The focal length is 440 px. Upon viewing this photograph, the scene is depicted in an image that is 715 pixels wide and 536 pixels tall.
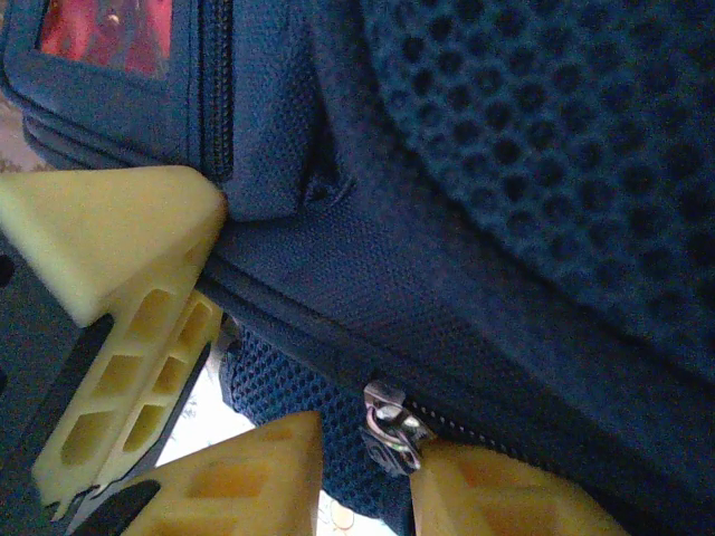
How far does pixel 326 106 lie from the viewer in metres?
0.068

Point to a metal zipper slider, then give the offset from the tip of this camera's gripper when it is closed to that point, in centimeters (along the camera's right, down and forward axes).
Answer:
(391,424), offset (0.4, -0.8, -1.7)

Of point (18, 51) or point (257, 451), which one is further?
point (18, 51)

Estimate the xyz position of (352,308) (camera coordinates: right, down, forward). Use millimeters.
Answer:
(-1, 7, 75)

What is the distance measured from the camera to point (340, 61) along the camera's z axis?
0.062 m

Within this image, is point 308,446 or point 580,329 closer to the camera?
point 580,329

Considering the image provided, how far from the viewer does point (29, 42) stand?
15.2 centimetres

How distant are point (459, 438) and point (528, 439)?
0.043 ft

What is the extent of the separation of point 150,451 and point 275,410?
3.2cm

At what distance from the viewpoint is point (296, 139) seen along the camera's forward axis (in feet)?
0.239

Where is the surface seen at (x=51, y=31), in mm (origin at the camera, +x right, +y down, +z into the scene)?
(-106, -81, 148)

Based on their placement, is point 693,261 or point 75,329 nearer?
point 693,261

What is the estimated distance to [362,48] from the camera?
0.061m

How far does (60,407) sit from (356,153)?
60mm

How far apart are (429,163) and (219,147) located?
55 millimetres

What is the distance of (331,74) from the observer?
6.3 cm

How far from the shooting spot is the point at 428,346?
0.070 meters

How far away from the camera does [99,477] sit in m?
0.085
